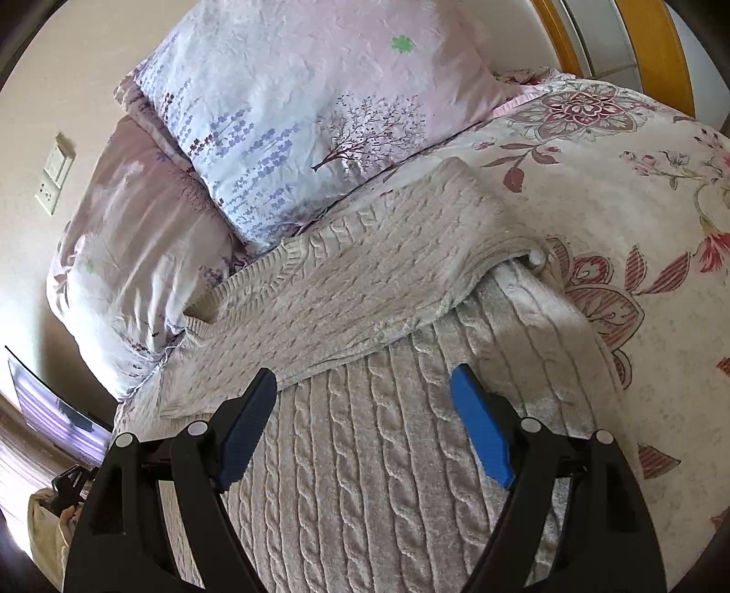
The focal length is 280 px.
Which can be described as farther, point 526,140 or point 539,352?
point 526,140

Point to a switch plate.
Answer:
(54, 173)

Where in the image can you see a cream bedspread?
[616, 182]

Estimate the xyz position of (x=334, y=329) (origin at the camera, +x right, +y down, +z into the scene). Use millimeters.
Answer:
(-20, 21, 190)

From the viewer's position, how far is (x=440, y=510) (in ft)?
0.278

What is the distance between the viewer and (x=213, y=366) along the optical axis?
263 mm

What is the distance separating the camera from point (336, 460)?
0.414ft

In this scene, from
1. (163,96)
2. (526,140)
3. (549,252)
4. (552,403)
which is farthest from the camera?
(163,96)

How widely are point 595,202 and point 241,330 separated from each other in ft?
1.072

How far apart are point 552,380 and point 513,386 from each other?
0.057 feet

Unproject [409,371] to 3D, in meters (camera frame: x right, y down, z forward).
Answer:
(0.023, 0.037, 0.137)

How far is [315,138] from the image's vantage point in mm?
272

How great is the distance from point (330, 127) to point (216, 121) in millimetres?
142

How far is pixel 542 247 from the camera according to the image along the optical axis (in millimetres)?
116

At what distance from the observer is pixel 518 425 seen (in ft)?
0.226

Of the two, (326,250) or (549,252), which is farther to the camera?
(326,250)

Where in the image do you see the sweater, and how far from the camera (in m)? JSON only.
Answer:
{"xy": [365, 456], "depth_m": 0.119}

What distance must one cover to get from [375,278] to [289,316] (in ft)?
0.275

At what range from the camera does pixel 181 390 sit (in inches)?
11.06

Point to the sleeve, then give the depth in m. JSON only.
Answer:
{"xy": [365, 283], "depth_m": 0.201}

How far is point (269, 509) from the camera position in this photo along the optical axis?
12.2cm
